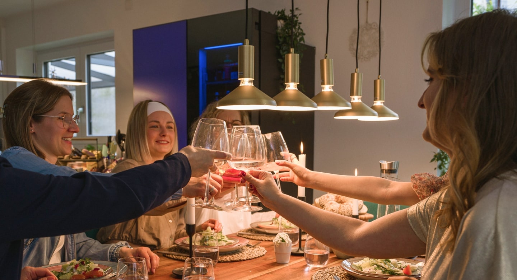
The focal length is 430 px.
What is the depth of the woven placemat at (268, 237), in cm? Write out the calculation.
Edges: (237, 233), (305, 238)
Physical size ≈ 34.9 cm
Size in the image = √((305 - 237)² + (238 - 233)²) = 68 px
Distance = focal length × physical size / size in the image = 430 × 34.9 / 68 = 220.7 cm
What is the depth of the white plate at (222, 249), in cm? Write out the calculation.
Edges: (174, 243), (249, 242)
Physical size ≈ 33.1 cm
Size in the image = √((249 - 174)² + (243 - 242)²) = 75 px
Distance = focal length × physical size / size in the image = 430 × 33.1 / 75 = 189.8 cm
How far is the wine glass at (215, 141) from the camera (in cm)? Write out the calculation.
Edges: (210, 118), (210, 208)
Physical size ≈ 27.4 cm
Size in the image = 208 - 118 = 90 px
Distance = focal length × physical size / size in the image = 430 × 27.4 / 90 = 130.9 cm
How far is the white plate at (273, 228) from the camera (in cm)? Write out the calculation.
Edges: (250, 227), (297, 227)
Physical size ≈ 25.2 cm
Size in the image = 297 - 250 = 47 px
Distance = focal length × physical size / size in the image = 430 × 25.2 / 47 = 230.6 cm
